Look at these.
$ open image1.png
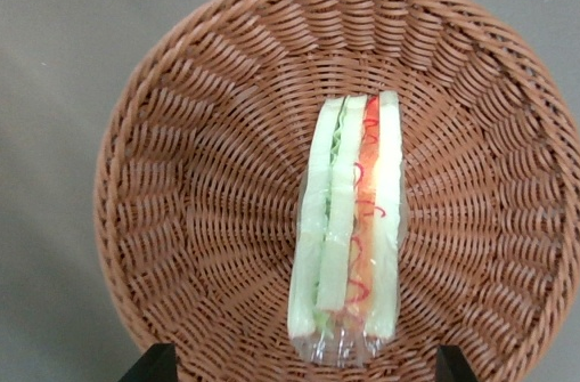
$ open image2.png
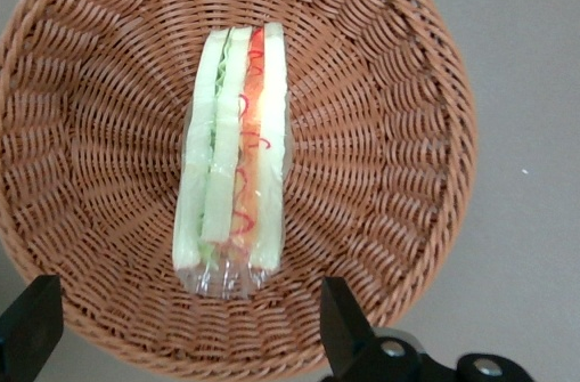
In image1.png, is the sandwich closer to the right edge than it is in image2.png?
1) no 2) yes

2

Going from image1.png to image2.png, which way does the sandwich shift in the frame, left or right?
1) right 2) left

2

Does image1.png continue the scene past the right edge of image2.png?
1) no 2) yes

1

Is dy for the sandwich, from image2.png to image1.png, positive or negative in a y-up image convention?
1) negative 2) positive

1

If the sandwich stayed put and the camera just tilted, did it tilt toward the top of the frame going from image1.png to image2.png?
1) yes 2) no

2

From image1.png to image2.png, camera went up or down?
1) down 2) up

1

